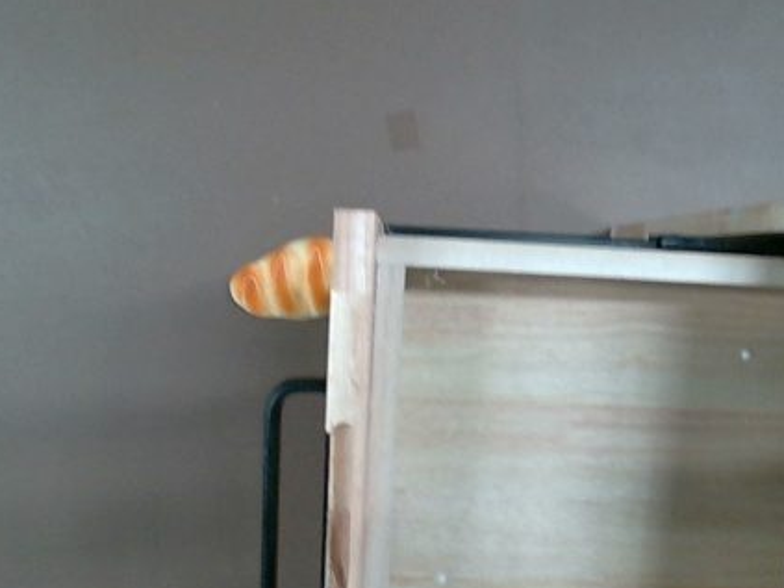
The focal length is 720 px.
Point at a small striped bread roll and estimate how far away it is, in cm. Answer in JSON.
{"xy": [286, 282], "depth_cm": 56.2}
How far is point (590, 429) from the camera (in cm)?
40.0
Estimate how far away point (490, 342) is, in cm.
39.1
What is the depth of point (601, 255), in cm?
34.1
